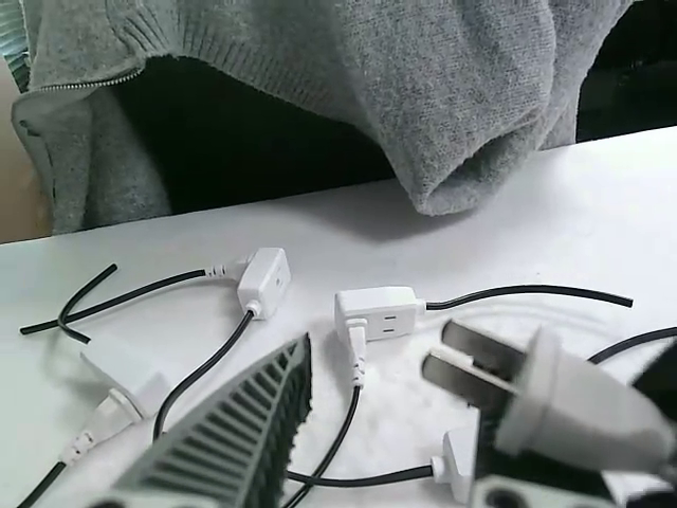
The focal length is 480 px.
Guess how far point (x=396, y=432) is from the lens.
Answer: 22.0 centimeters
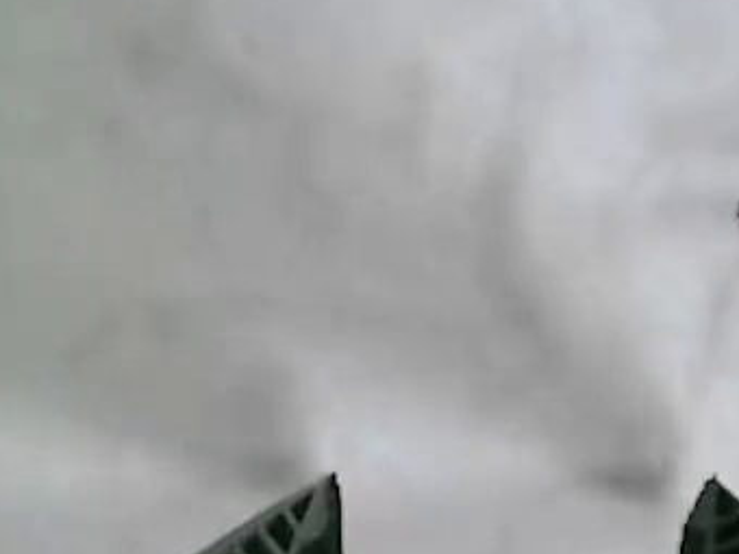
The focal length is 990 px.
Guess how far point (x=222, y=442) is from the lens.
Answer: 12.2 centimeters
